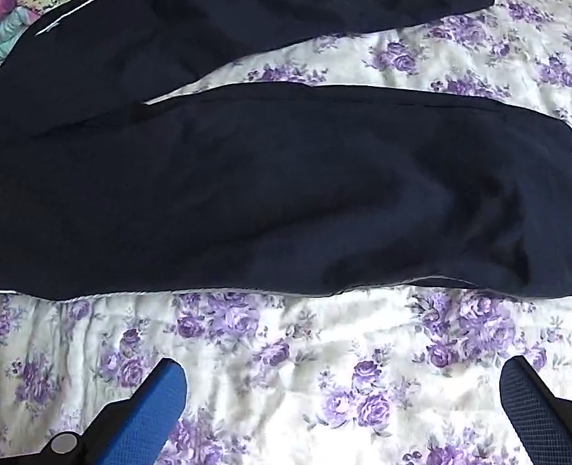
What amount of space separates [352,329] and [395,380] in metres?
0.040

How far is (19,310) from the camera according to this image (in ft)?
0.937

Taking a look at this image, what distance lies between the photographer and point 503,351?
202mm

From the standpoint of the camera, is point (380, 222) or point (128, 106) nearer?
point (380, 222)

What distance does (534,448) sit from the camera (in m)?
0.075

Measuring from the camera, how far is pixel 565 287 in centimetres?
19.9

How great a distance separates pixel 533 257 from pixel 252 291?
7.13 inches

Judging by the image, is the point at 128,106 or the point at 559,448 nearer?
the point at 559,448

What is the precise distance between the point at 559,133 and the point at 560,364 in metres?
0.174

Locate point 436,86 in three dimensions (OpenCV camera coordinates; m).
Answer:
(0.122, -0.123, 0.292)

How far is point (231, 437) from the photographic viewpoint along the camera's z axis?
0.212 metres

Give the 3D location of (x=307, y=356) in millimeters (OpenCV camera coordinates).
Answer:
(12, 74, 226)

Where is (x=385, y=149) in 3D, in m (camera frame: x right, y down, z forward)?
(0.070, -0.061, 0.272)

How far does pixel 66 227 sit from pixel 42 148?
0.108 meters

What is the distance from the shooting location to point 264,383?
0.731ft

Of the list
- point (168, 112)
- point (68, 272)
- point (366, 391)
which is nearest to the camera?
point (366, 391)

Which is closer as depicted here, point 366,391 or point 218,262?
point 366,391

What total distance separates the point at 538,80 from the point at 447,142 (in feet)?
0.427

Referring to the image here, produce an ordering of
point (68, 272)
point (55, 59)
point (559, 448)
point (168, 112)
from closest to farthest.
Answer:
point (559, 448), point (68, 272), point (168, 112), point (55, 59)

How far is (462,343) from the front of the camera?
21.1 centimetres

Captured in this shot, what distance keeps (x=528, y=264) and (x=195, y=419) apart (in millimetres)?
231

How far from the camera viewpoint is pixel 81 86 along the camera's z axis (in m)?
0.355

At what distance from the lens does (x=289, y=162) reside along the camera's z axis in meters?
0.280
